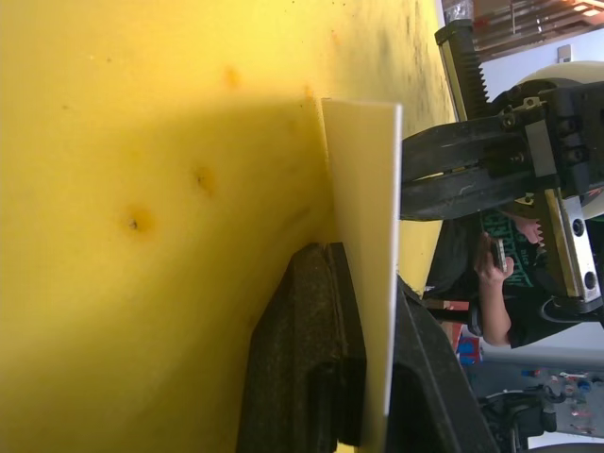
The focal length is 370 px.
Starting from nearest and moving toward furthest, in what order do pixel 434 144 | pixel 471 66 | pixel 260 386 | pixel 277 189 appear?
pixel 260 386, pixel 277 189, pixel 434 144, pixel 471 66

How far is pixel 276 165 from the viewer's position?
8.7cm

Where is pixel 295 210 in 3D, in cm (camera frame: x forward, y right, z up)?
(9.3, -0.2, 0.4)

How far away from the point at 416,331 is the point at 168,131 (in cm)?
5.6

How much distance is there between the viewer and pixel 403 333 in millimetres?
63

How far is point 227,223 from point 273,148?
0.024 m

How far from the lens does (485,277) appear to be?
0.969m

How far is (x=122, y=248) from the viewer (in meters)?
0.057

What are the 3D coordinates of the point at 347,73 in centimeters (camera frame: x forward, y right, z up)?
(13.1, 1.5, 5.5)

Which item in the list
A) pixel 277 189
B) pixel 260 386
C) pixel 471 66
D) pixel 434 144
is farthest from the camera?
pixel 471 66

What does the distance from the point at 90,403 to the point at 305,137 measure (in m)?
0.075

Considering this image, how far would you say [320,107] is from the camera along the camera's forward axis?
0.109 meters

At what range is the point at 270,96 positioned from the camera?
0.088 meters

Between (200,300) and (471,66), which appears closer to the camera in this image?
(200,300)

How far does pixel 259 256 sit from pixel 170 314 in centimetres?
2.2

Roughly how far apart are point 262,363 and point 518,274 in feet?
3.470

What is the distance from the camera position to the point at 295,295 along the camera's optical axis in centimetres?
7.1

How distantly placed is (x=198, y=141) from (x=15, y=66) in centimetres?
2.9

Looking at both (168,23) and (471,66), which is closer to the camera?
(168,23)

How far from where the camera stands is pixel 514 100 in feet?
0.497

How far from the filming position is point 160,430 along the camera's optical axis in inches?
2.39

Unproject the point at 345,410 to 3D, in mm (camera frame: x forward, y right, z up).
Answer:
(61, 7, -30)

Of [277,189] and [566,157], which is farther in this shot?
[566,157]
